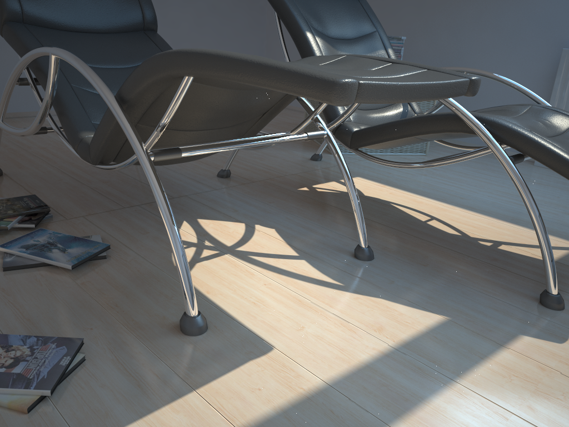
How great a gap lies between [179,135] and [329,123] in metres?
0.69

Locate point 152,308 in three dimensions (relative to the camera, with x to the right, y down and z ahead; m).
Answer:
(-0.38, 0.27, 1.41)

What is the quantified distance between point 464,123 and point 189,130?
3.13ft

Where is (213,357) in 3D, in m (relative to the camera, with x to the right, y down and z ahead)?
(-0.18, 0.36, 1.22)

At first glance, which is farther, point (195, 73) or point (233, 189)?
point (233, 189)

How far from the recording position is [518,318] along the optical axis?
1.50 meters

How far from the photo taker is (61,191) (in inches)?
90.6

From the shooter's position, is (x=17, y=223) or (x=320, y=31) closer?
(x=17, y=223)

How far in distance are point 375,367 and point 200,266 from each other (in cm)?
72

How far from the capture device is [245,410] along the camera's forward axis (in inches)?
41.6

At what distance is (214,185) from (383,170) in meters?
1.13

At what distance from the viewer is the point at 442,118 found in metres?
1.77

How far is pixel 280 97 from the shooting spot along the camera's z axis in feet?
5.90

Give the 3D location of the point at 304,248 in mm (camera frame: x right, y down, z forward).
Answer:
(77, 135, 1879)

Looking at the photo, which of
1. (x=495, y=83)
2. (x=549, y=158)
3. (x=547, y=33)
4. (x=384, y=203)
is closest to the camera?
(x=549, y=158)

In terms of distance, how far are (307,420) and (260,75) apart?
733mm

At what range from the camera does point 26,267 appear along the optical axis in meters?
1.58

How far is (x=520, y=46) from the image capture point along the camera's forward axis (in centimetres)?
356

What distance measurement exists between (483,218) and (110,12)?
6.65 feet

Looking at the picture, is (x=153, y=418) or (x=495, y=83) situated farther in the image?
(x=495, y=83)

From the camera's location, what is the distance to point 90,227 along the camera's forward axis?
6.32 ft

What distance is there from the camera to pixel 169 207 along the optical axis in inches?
51.6

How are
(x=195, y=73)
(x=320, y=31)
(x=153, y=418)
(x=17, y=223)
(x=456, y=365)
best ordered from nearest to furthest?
(x=153, y=418), (x=195, y=73), (x=456, y=365), (x=17, y=223), (x=320, y=31)
